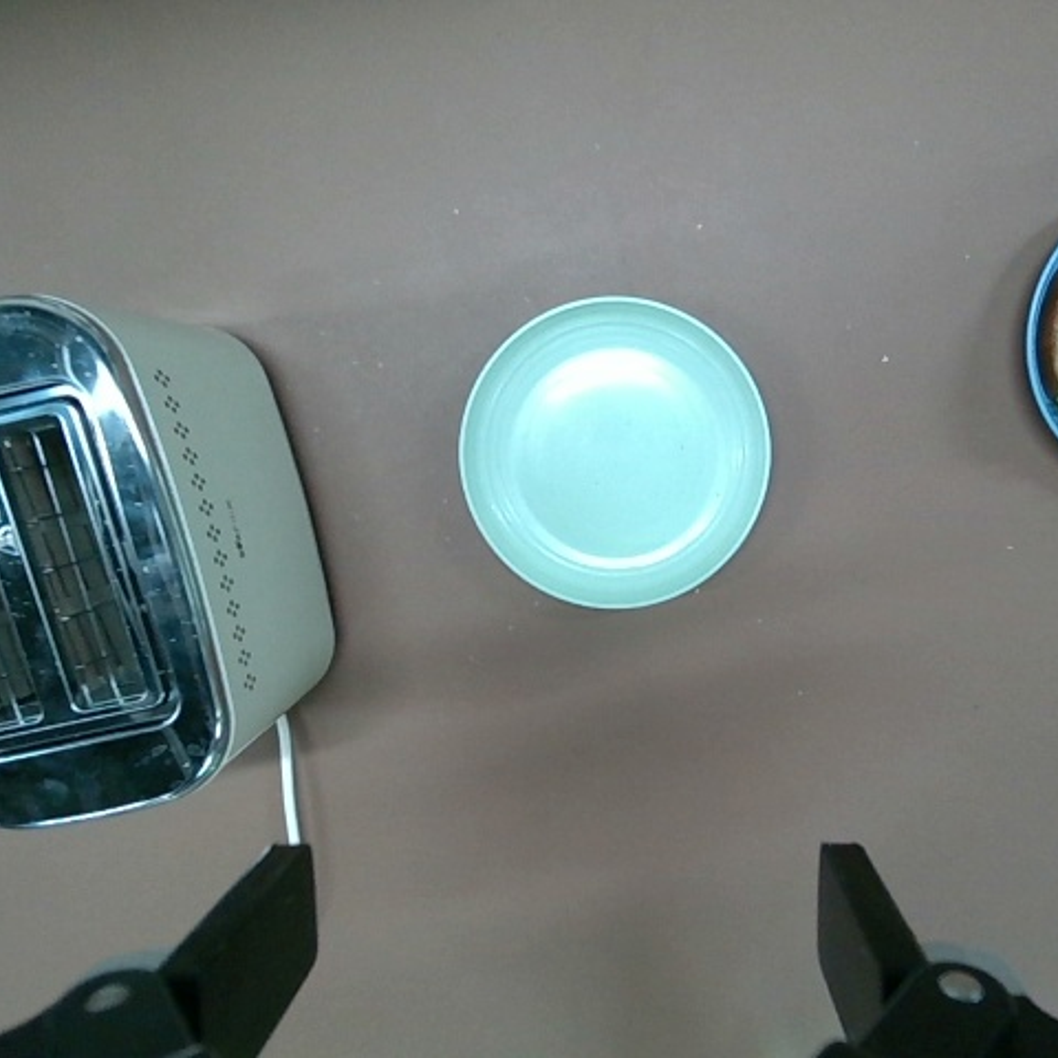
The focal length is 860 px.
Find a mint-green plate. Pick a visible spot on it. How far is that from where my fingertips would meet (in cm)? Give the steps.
Where the fingertips would meet: at (570, 861), depth ≈ 16.4 cm
Mint-green plate: at (613, 430), depth ≈ 56.0 cm
Ahead = object depth − fingertip depth = 56.0 − 16.4 = 39.6 cm
Right of the fingertips ≈ 0.4 cm
Down from the fingertips ≈ -13.3 cm
Distance = √(ahead² + right² + down²) = √(39.6² + 0.4² + (-13.3)²) = 41.8 cm
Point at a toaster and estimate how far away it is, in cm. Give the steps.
Pixel: (120, 600)
Edges: (123, 314), (123, 810)
Size in pixels = 810 − 314 = 496 px
True size ≈ 24.0 cm
Distance from the camera = focal length × true size / size in pixels = 860 × 24.0 / 496 = 41.6 cm
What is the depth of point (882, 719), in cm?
59.6
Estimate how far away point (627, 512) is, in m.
0.568
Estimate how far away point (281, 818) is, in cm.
60.6
